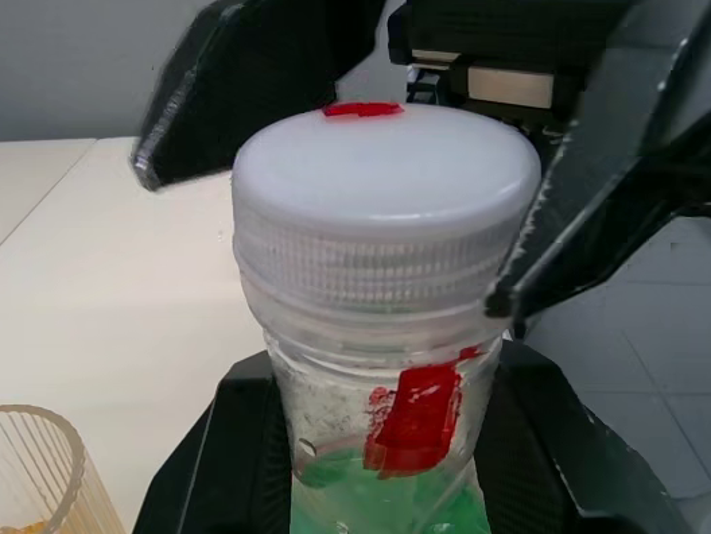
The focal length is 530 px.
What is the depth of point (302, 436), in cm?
7.4
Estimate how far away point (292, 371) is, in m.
0.07
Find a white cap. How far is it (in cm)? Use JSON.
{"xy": [375, 206], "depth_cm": 5.4}
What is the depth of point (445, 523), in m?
0.09
